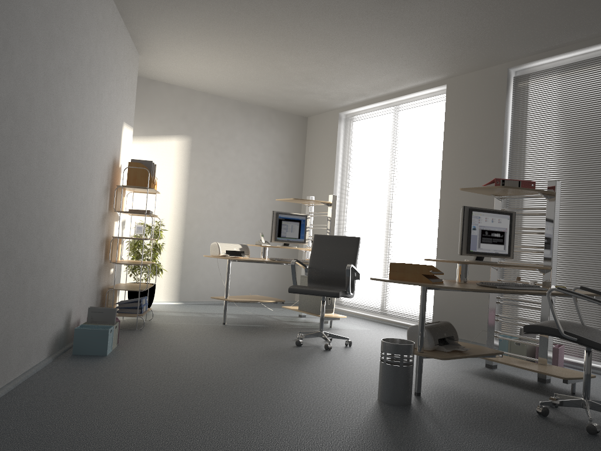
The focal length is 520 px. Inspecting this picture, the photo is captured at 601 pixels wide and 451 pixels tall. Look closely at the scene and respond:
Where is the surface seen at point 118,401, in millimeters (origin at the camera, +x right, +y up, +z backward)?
(-997, -964, -2846)

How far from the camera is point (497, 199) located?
176 inches

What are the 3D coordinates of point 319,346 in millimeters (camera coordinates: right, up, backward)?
(177, -1122, -4842)

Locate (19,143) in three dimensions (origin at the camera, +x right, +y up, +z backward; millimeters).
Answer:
(-1540, 449, -2853)

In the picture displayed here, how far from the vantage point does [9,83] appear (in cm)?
267

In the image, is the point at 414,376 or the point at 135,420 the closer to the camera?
the point at 135,420

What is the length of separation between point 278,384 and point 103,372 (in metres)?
1.16

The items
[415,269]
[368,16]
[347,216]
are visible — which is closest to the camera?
[415,269]

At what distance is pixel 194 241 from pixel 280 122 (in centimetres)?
232

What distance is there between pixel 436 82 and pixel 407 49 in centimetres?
110

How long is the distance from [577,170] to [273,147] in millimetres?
4438

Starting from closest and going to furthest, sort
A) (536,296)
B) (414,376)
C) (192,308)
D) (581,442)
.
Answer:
(581,442)
(414,376)
(536,296)
(192,308)

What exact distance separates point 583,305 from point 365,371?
2225 mm

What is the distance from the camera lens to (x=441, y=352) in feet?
11.3

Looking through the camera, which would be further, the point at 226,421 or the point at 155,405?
the point at 155,405

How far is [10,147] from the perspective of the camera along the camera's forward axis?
2745mm

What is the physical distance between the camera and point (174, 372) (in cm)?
356

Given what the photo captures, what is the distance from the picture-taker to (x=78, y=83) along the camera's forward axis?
3.84 m

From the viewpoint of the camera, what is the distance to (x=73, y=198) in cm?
392

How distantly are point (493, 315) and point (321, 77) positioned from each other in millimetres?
3514

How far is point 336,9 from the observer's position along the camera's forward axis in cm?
453

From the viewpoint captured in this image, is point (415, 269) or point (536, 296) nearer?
point (415, 269)

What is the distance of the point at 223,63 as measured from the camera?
611 centimetres
